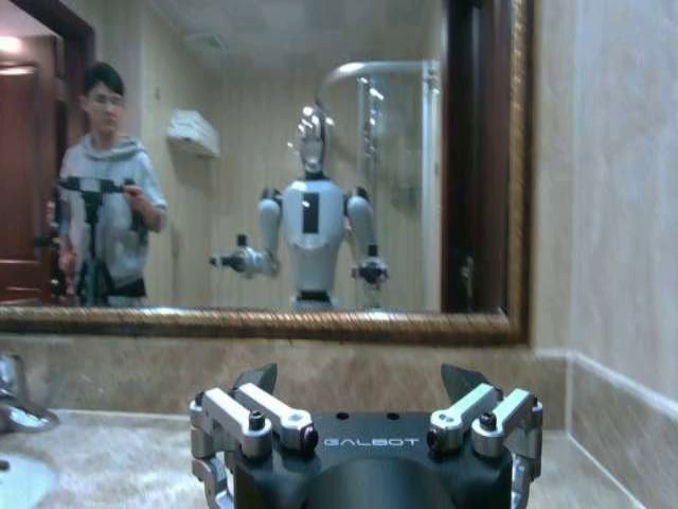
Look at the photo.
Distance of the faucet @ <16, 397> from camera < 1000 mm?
yes
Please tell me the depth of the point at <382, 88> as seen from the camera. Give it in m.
2.591 m
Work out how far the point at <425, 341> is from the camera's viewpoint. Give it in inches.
28.0 in
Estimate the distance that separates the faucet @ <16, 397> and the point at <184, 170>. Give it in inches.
93.7 in
